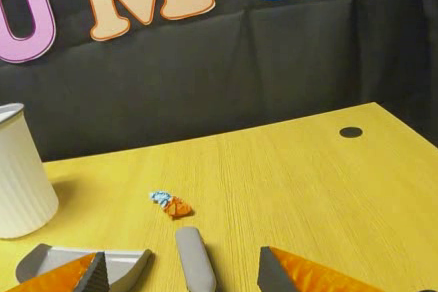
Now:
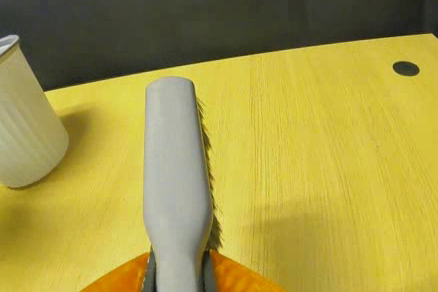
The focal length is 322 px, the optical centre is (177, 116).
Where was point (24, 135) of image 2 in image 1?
[19, 191]
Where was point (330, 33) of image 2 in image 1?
[285, 112]
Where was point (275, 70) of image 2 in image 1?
[241, 143]
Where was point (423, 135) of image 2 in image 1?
[371, 176]
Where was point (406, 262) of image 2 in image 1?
[377, 260]
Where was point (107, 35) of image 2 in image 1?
[90, 113]
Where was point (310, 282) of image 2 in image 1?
hidden
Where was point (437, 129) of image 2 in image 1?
[383, 170]
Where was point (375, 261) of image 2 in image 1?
[351, 263]
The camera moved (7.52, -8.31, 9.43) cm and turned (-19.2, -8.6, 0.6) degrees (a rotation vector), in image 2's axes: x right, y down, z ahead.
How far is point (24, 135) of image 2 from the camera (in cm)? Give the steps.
Same point in image 1: (19, 191)
Lens distortion: too large to triangulate
Depth ≈ 57.1 cm
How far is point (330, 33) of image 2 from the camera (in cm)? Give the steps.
Same point in image 1: (285, 112)
Lens distortion: too large to triangulate
Depth ≈ 81.3 cm
